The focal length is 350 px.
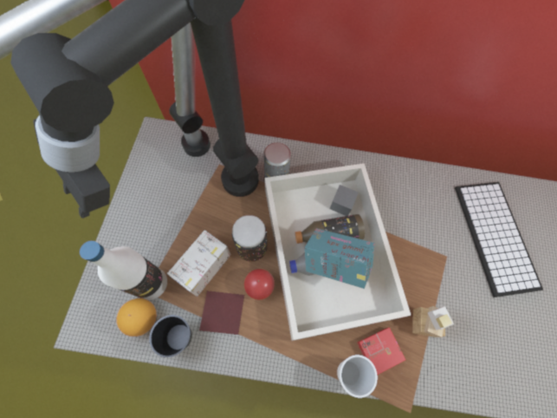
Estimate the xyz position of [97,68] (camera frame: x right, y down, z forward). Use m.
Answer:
(-0.200, -0.155, 0.394)

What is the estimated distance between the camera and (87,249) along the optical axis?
57.4 cm

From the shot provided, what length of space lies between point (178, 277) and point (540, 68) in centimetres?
92.6

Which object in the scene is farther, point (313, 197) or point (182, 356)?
point (313, 197)

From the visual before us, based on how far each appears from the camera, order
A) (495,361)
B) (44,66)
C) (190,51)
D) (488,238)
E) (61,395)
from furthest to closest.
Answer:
(61,395), (488,238), (495,361), (190,51), (44,66)

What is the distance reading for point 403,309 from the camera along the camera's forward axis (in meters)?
0.77

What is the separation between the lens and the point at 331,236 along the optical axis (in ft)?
2.50

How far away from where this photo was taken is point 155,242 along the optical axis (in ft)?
2.93

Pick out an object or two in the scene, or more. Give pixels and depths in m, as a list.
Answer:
- box [340,257]: 0.712 m
- block [344,200]: 0.877 m
- jar [249,238]: 0.756 m
- tile [222,312]: 0.827 m

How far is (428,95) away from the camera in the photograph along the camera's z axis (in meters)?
0.88

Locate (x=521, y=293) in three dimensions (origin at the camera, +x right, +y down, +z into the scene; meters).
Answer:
(0.600, 0.209, 0.845)

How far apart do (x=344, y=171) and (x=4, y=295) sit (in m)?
1.55

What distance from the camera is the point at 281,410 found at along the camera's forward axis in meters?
1.40

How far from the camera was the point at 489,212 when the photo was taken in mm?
917

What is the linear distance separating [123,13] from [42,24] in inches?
9.08

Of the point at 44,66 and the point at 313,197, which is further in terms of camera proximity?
the point at 313,197

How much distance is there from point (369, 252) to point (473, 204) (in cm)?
41.6

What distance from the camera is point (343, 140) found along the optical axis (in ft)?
3.71
